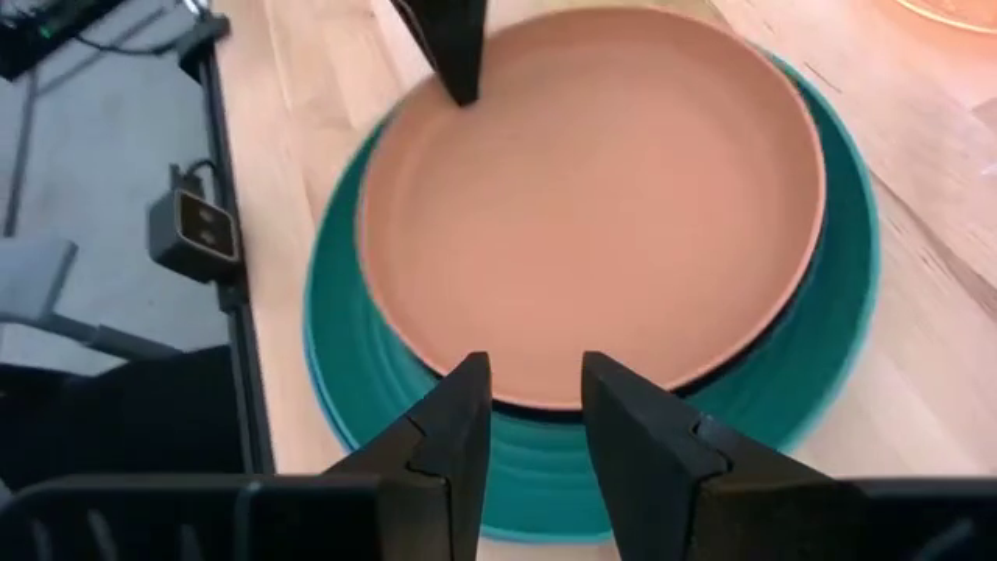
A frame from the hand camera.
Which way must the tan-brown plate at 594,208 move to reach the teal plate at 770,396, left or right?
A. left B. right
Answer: B. right
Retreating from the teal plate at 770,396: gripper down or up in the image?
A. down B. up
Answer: B. up
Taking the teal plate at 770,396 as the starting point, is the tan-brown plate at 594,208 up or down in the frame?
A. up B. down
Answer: A. up
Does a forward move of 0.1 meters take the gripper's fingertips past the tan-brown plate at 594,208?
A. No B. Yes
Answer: A. No
